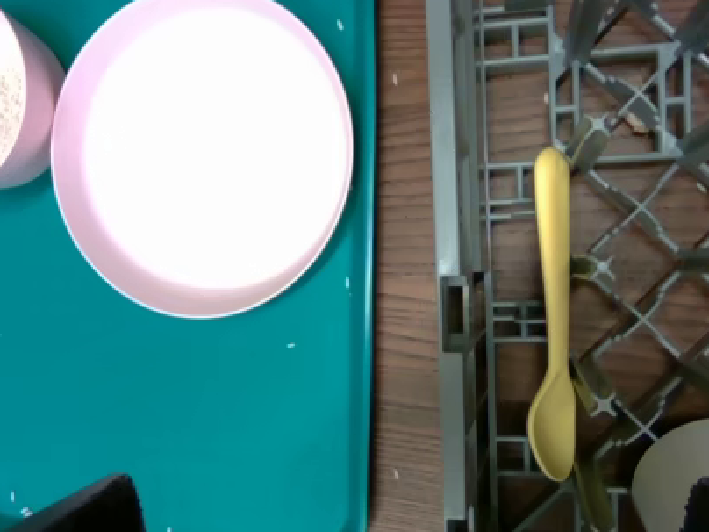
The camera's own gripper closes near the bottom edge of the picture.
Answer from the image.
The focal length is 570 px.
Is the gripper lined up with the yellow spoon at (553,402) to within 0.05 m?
No

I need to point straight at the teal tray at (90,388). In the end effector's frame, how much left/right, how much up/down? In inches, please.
Left: 8.2 in and down: 5.3 in

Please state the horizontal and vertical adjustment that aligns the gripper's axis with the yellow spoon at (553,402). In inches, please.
Right: 2.6 in and down: 3.4 in

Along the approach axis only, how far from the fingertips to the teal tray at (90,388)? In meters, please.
About 0.235 m

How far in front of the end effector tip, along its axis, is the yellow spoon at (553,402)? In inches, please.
About 6.0 in

